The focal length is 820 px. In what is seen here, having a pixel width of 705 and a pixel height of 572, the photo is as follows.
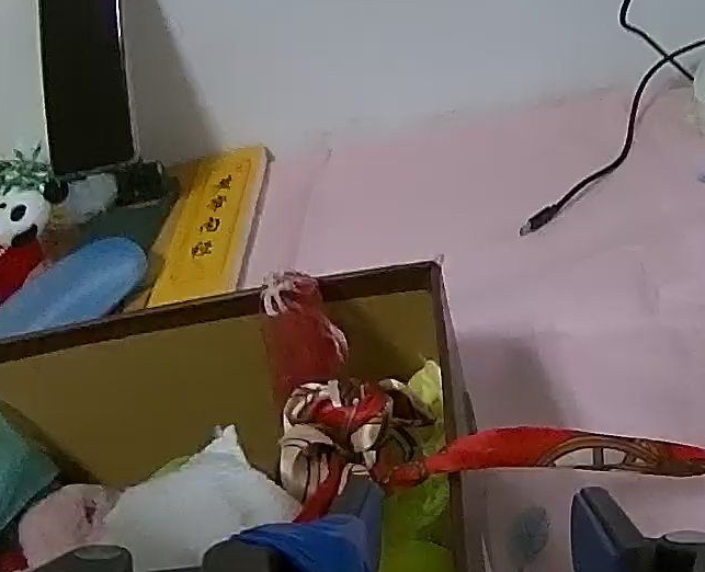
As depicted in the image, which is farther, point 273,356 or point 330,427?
point 273,356

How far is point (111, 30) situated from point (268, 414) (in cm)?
33.5

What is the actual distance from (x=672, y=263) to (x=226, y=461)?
11.87 inches

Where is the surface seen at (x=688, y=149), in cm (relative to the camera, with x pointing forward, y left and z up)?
(51.8, -22.6, 9.5)

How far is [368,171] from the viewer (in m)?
0.59

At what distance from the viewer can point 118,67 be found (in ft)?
1.79

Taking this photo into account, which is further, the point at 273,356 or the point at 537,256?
the point at 537,256

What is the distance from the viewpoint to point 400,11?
0.57 meters

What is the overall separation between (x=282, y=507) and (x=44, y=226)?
0.43 meters

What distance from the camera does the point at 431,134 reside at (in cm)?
61.4

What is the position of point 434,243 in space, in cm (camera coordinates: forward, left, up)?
(50.2, -5.0, 2.6)

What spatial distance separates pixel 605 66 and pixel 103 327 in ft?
1.43

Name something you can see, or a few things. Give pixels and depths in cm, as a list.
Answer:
- propped phone (84, 56): 55.0 cm
- cardboard box (124, 375): 34.5 cm
- red patterned scarf (572, 449): 22.1 cm

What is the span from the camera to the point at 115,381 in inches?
13.66

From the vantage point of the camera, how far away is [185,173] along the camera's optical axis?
643mm

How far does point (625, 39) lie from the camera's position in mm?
576

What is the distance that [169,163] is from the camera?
65.9 cm

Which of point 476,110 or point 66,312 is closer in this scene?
point 66,312
